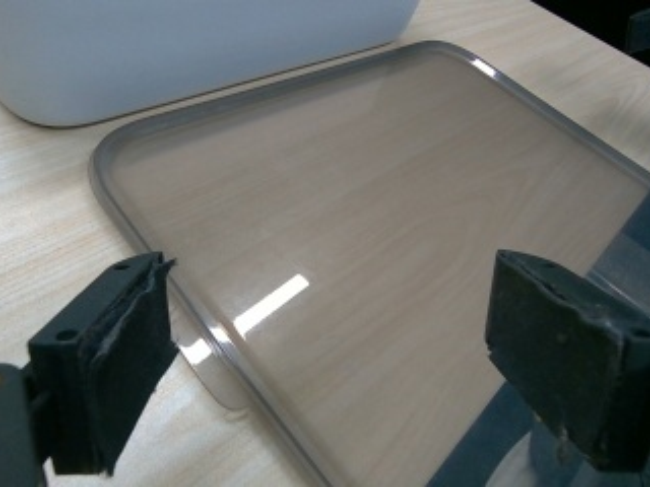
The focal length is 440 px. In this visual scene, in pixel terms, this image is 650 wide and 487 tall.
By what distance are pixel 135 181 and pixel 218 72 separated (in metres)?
0.085

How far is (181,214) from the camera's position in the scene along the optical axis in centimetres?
19.4

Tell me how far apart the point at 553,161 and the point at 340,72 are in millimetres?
161

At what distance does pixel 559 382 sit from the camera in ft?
0.253

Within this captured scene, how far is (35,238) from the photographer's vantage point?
0.165 m

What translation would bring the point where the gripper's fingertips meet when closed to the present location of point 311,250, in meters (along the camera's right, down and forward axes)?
(-0.008, -0.004, 0.089)

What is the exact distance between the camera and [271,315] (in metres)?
0.175

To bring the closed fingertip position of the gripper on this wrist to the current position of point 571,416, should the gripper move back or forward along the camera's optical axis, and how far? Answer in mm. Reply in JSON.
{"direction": "back", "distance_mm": 39}

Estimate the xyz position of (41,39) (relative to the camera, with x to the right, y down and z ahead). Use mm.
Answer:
(-111, -80, 164)

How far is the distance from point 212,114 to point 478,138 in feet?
0.591

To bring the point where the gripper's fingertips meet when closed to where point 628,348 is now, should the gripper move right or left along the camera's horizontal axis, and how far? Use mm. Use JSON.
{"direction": "right", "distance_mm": 41}

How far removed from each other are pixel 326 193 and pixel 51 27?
138 mm

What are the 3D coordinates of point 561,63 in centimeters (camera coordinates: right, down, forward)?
(22.4, -17.1, 43.2)

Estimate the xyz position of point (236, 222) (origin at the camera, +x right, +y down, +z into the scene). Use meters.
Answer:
(-0.041, -0.010, 0.200)

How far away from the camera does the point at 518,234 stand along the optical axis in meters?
0.255

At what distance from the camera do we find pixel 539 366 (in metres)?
0.082

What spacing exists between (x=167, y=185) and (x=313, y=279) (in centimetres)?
8.1

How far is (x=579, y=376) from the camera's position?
2.87 inches

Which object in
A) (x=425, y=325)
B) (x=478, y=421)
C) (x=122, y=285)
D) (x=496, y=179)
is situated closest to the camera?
(x=122, y=285)

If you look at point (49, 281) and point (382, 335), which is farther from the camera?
point (382, 335)

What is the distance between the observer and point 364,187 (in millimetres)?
242

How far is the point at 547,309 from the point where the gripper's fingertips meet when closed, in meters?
0.051

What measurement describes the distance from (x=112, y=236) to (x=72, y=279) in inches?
0.97

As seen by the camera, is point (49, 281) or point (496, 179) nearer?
point (49, 281)

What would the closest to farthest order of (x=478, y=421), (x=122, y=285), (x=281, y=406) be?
1. (x=122, y=285)
2. (x=281, y=406)
3. (x=478, y=421)

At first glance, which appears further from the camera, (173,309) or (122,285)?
(173,309)

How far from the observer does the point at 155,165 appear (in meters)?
0.207
